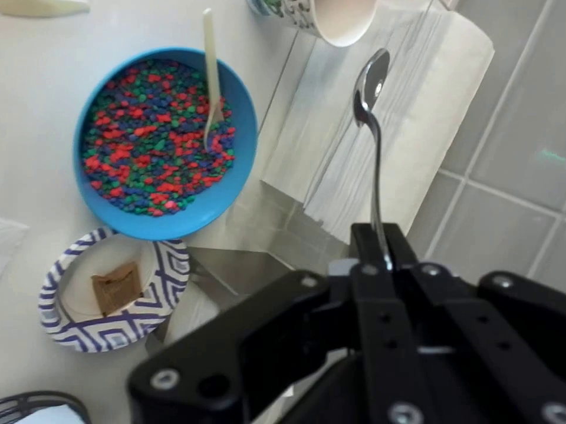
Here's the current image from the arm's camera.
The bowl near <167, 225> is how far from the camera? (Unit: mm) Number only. 422
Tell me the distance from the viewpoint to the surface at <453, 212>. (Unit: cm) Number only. 48.5
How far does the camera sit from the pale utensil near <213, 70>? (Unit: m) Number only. 0.372
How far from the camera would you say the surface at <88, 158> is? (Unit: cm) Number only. 35.7
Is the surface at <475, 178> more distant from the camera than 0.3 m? yes
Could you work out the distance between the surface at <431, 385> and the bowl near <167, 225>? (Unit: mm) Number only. 367
